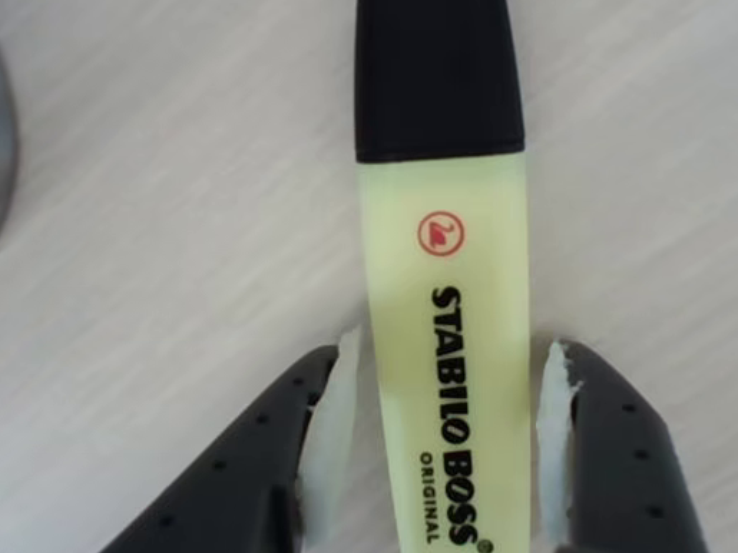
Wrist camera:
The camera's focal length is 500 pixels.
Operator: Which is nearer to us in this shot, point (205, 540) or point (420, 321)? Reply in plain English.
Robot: Point (205, 540) is in front.
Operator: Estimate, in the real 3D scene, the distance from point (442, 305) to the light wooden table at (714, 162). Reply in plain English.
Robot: ~2.8 inches
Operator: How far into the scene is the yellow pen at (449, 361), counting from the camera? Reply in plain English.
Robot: 4.5 inches or so.
